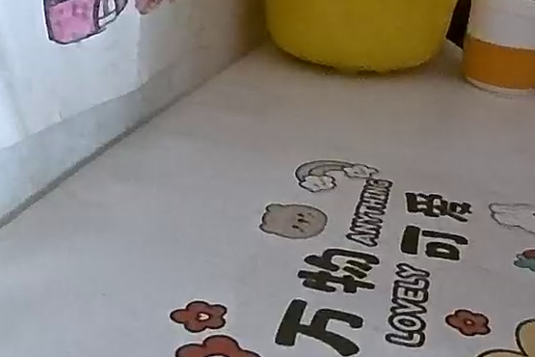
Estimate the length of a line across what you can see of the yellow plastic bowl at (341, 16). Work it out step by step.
Real size ≈ 16.3 cm
Edges: (265, 3), (449, 23)
Size in pixels = √((449 − 265)² + (23 − 3)²) = 185 px
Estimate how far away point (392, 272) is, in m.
0.320
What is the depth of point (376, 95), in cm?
57.1
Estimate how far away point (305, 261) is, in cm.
32.1
